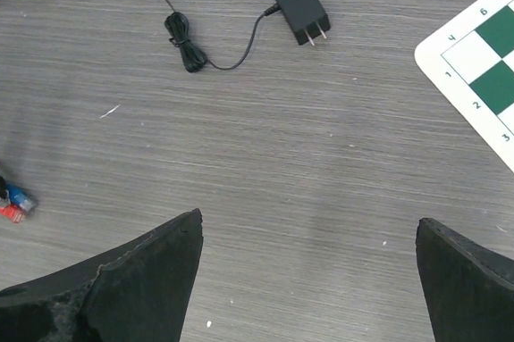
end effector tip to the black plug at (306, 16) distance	26cm
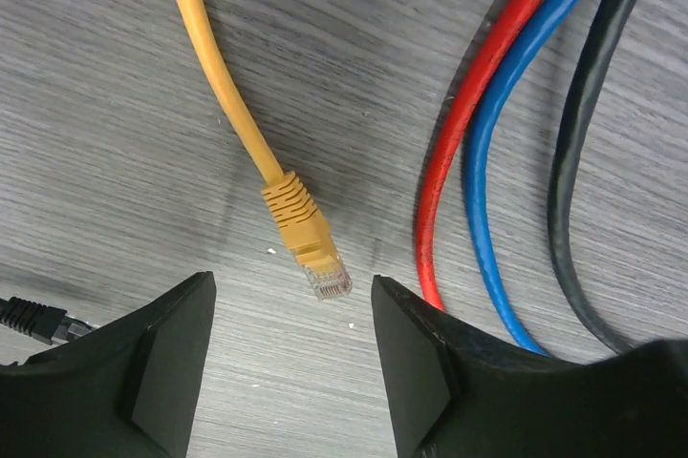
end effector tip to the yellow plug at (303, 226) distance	3cm
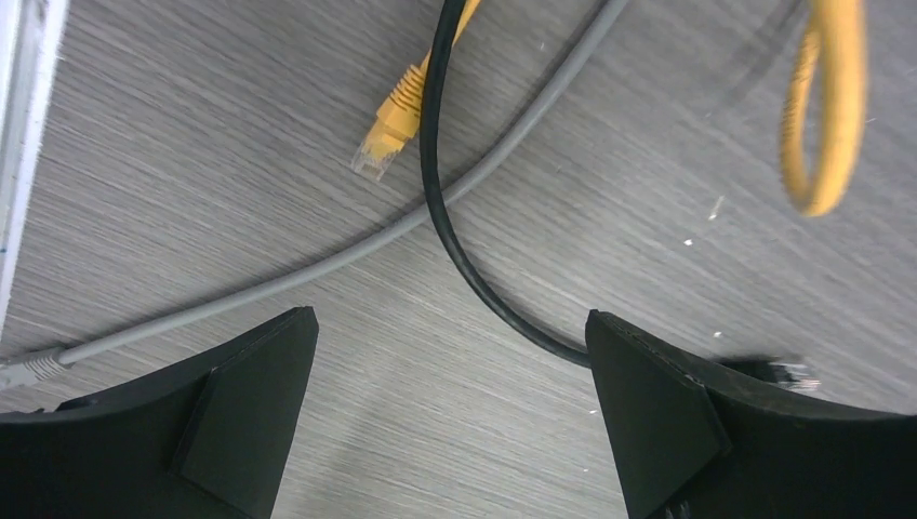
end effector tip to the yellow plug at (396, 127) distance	7cm
